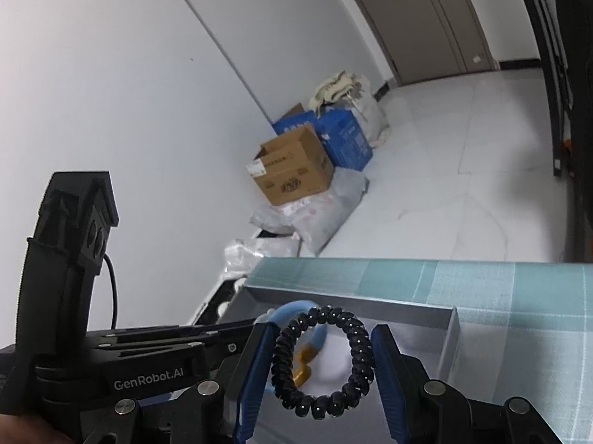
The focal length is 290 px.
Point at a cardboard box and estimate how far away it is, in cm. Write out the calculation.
Position in the image: (290, 168)
Endpoints: (258, 185), (325, 150)
Size in pixels = √((325 − 258)² + (185 − 150)²) = 76 px
True size ≈ 29.0 cm
Depth = focal length × true size ÷ size in pixels = 290 × 29.0 ÷ 76 = 110.7 cm
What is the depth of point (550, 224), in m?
0.63
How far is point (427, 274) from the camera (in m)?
0.24
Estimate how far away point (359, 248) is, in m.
0.96
